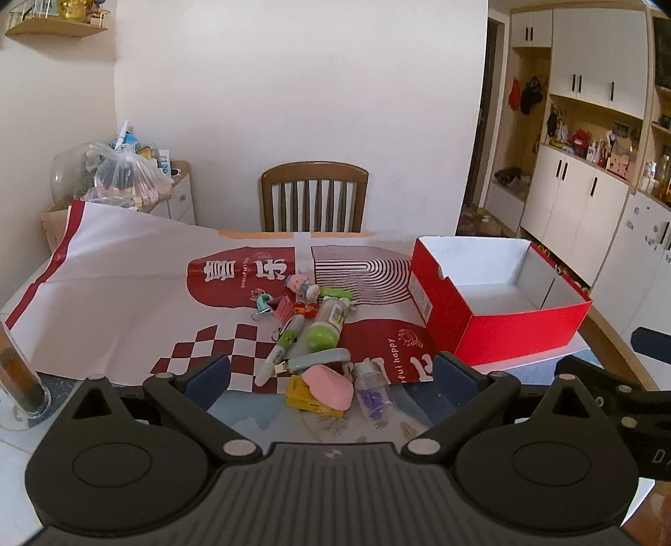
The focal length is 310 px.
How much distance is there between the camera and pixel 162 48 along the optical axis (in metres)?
0.89

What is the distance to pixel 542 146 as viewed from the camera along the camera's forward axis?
6.787 feet

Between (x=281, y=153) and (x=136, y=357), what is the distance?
3.526ft

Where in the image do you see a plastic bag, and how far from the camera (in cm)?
[126,172], 77.5 cm

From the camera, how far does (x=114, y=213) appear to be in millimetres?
672

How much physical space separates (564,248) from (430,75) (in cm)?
177.7

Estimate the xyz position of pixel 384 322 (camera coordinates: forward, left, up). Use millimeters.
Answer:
(508, -85, -70)

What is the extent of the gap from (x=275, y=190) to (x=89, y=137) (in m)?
0.84

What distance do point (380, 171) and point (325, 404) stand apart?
1216mm

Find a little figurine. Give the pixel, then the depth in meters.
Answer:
(301, 286), 0.550 meters

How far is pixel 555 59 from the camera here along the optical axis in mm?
1578

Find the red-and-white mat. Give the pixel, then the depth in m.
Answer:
(118, 290), 0.529 m

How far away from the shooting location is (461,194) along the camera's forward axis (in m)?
1.46

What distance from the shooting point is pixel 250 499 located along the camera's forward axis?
0.145 ft

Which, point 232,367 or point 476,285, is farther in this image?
point 476,285

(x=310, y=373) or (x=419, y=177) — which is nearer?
(x=310, y=373)

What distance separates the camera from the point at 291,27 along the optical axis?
37.38 inches

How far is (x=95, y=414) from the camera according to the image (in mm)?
68

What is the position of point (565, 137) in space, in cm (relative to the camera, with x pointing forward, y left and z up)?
(198.3, -204.8, 125.8)

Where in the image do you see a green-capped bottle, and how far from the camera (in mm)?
(326, 322), 446 mm

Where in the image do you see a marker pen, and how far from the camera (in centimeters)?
[280, 347], 43.7 centimeters

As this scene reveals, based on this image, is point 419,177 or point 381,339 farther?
point 419,177

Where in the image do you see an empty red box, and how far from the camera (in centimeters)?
(499, 296), 58.9 centimeters
